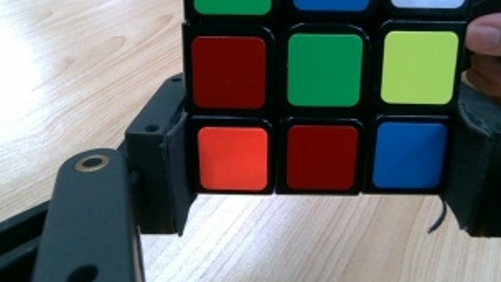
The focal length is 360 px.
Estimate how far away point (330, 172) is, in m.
0.083
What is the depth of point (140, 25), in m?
0.286
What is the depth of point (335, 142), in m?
0.081
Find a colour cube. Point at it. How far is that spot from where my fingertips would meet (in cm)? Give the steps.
Where the fingertips would meet: pixel (302, 112), depth ≈ 11.4 cm
Colour cube: pixel (323, 27), depth ≈ 7.6 cm
Ahead = object depth - fingertip depth = 7.6 - 11.4 = -3.8 cm
Right of the fingertips ≈ 0.1 cm
Down from the fingertips ≈ -2.1 cm
Straight-line distance = sqrt(ahead^2 + right^2 + down^2) = sqrt((-3.8)^2 + 0.1^2 + (-2.1)^2) = 4.3 cm
